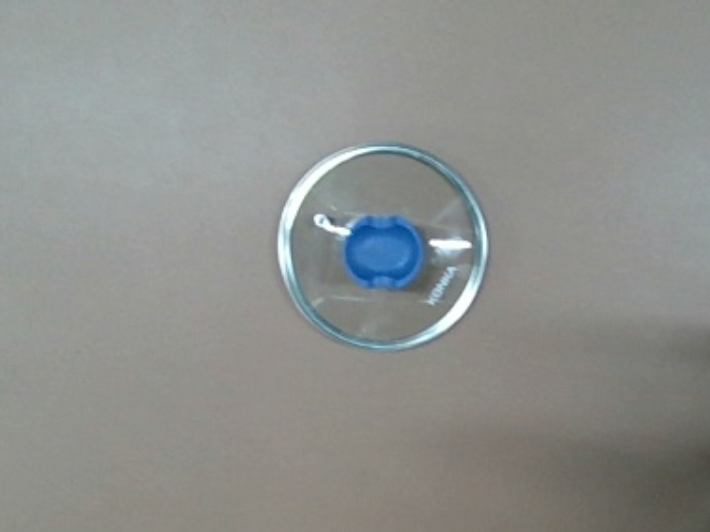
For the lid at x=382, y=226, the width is 0.176 metres.
